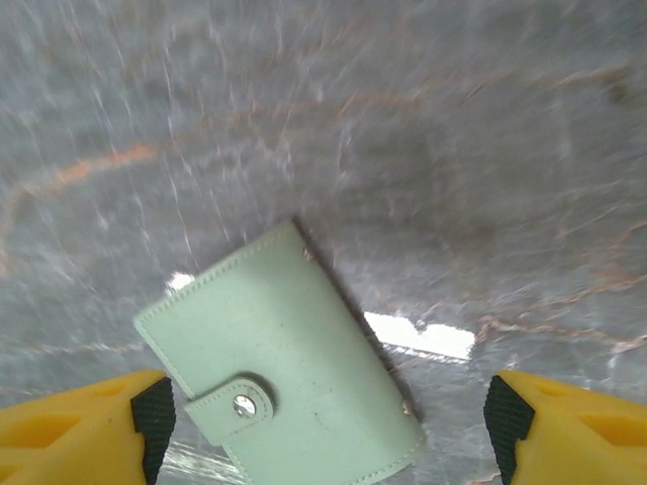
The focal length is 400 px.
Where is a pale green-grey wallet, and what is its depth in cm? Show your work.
Location: (281, 376)
Edge pixels: (202, 432), (362, 333)
Size in the image = √((362 - 202)² + (432 - 333)²) = 188 px
Physical size ≈ 7.8 cm
Distance from the camera = focal length · physical size / size in the image = 400 · 7.8 / 188 = 16.6 cm
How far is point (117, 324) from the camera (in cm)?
18.5
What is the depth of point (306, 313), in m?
0.15
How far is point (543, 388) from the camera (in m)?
0.08
